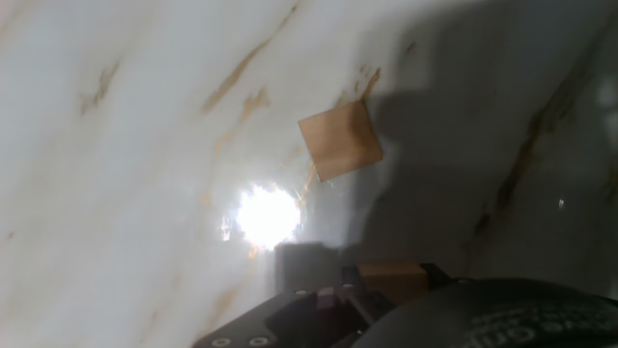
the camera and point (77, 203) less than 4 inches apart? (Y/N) N
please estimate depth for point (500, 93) 8.7 inches
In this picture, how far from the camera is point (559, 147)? 8.8 inches
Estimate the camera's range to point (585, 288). 8.8 inches
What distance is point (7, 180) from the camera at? 8.8 inches
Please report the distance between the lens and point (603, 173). 8.8 inches
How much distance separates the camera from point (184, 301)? 8.8 inches
